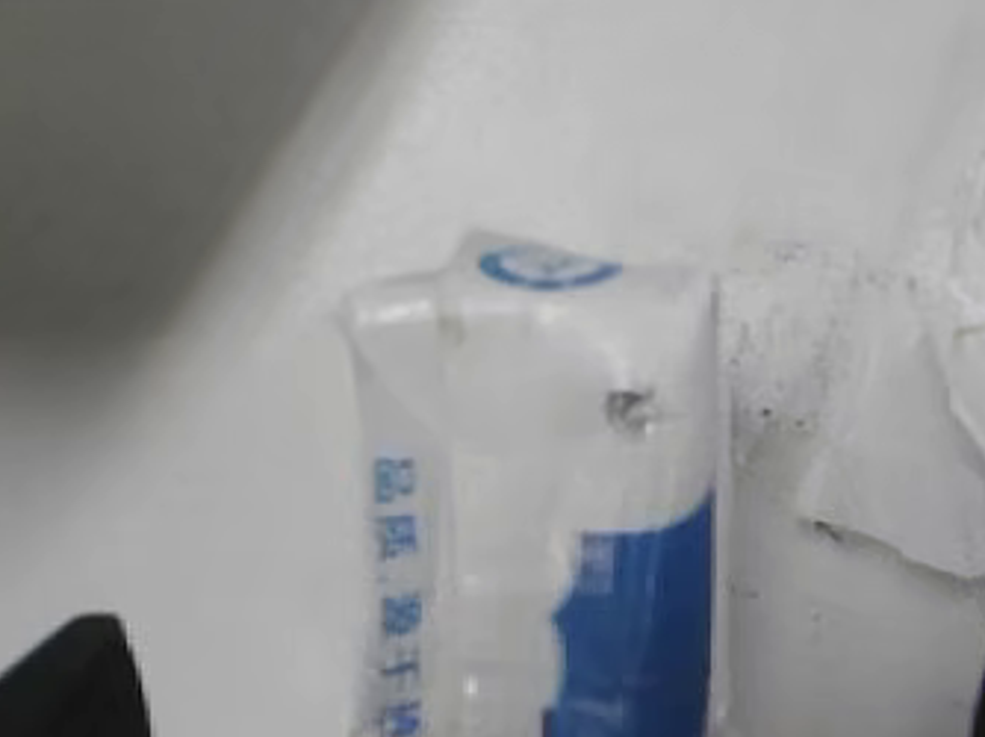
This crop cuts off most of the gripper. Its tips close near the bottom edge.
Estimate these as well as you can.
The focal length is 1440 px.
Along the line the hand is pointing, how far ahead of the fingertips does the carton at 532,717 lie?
approximately 0.8 centimetres
